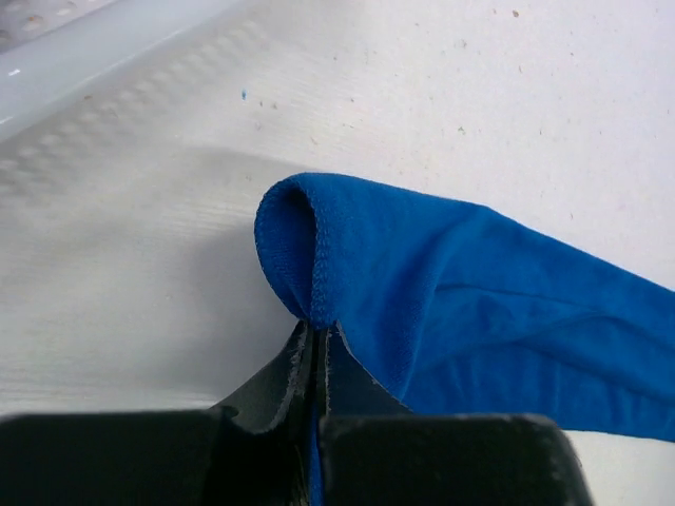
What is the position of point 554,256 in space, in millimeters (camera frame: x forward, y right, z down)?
(312, 160, 0)

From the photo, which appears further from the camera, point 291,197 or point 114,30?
point 114,30

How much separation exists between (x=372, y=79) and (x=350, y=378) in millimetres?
231

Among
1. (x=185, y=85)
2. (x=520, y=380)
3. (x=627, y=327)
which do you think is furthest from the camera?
(x=627, y=327)

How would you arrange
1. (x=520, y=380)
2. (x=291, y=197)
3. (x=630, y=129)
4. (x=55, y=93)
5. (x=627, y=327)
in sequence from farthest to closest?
1. (x=630, y=129)
2. (x=627, y=327)
3. (x=520, y=380)
4. (x=55, y=93)
5. (x=291, y=197)

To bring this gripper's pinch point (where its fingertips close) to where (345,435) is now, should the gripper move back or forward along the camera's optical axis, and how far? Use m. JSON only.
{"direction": "back", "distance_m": 0.116}

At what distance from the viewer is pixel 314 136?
24.9 cm

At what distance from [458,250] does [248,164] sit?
0.139 metres

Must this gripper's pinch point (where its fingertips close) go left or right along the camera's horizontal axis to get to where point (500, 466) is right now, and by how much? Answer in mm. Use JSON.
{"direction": "right", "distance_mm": 20}

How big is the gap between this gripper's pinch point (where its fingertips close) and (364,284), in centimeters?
4.8

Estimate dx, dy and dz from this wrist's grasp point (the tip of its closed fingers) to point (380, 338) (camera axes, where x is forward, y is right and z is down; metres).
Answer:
(0.070, 0.027, 0.019)

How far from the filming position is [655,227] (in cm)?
40.3

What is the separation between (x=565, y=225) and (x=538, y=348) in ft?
0.374

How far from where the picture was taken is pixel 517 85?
330 millimetres

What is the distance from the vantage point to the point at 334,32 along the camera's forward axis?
260 millimetres

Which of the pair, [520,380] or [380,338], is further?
[520,380]

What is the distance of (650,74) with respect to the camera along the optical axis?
41.7cm

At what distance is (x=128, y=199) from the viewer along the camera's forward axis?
203mm

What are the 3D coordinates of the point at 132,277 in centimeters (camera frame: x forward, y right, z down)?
(20.1, -10.4, 1.1)

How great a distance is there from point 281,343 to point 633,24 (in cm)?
46.6

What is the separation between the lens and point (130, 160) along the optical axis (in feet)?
0.671

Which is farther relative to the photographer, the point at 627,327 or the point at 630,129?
the point at 630,129

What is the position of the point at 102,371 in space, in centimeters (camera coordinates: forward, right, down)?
(19.3, -11.4, 5.5)

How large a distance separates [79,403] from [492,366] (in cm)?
24.1

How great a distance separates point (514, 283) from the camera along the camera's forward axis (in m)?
0.290

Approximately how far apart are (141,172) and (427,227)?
0.522 feet

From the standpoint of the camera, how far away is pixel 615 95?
0.388 meters
